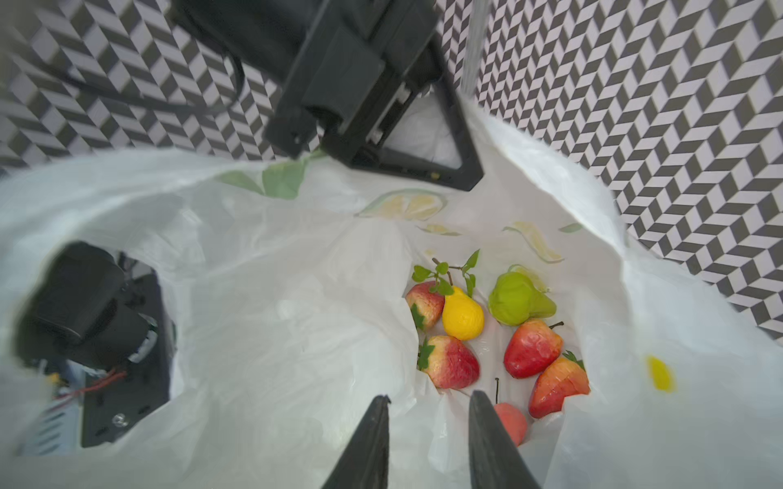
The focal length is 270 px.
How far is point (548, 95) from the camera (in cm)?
54.5
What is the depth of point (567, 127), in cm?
53.4
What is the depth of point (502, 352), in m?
0.36
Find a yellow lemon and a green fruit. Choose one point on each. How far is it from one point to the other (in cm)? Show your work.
Yellow lemon: pixel (463, 314), depth ≈ 35.5 cm
Green fruit: pixel (514, 298), depth ≈ 35.9 cm
Offset in the image plane ≈ 7.0 cm
Depth offset = 35.9 − 35.5 = 0.4 cm
Total distance = √(offset in the image plane² + depth offset²) = √(7.0² + 0.4²) = 7.0 cm
